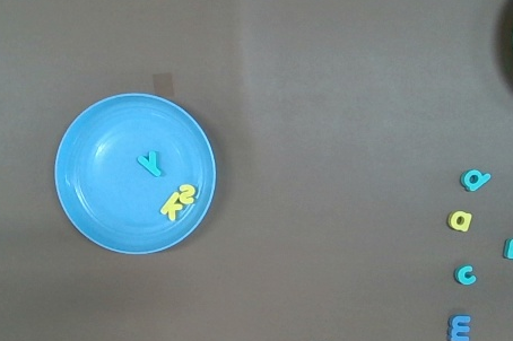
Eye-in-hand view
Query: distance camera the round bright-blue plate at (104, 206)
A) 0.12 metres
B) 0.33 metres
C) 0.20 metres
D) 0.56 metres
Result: D
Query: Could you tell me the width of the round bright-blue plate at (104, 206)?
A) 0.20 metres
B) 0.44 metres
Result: A
